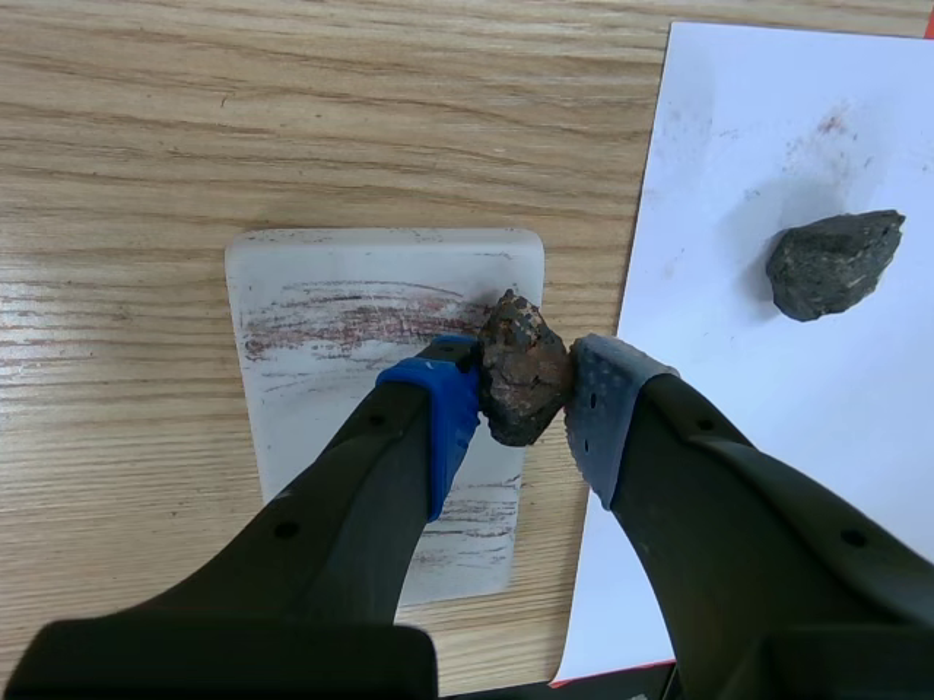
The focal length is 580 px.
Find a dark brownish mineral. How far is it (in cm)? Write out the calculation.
Location: (524, 368)
Opposite edges: (480, 368), (572, 368)
Apparent size = 572 - 480 = 92 px
Real size ~ 2.3 cm
Distance = focal length * real size / apparent size = 580 * 2.3 / 92 = 14.5 cm
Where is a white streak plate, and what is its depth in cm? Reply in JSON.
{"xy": [321, 292], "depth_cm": 11.0}
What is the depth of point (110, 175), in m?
0.10
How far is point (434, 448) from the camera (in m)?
0.12
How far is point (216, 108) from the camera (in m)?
0.10
